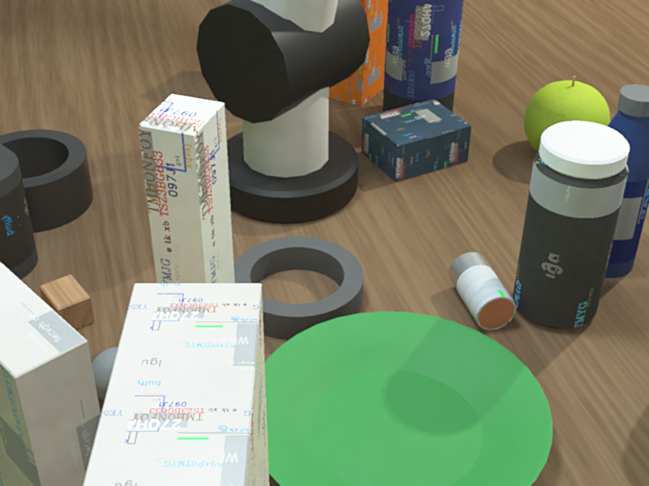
The z-distance from the camera to the box located at (188,191) is 62.6 centimetres.
The 3D distance between the jar located at (569,223) and the box located at (188,191) comes to 27.4 centimetres.
The camera sees the jar located at (569,223) at a depth of 68.6 centimetres.
Looking at point (164,113) and point (287,122), the one further back is point (287,122).
For point (457,121) versus point (208,204), the deeper object is point (457,121).
From the lens, point (97,332) is about 74.1 centimetres away.
The depth of point (463,102) minus the depth of point (568,245) comes out to 37.3 centimetres.
Point (463,102) and point (287,122) sit about 30.6 centimetres from each other.
